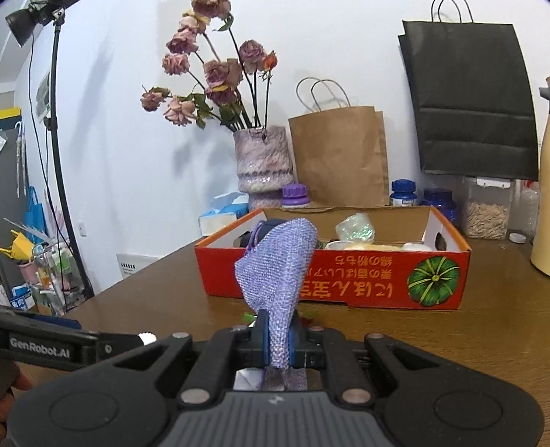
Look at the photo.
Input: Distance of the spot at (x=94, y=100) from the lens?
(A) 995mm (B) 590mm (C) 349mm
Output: A
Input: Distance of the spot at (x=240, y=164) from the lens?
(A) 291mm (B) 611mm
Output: B
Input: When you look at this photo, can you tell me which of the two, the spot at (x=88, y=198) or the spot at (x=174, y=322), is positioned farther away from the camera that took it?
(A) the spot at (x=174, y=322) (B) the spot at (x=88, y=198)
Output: B
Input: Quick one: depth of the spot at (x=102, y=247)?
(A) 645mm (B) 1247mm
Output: B
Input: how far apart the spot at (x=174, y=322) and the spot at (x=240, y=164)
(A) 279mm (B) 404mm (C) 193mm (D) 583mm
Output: B
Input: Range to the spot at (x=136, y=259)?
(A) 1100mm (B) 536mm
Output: A
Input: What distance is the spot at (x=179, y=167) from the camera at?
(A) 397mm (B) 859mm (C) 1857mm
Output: B
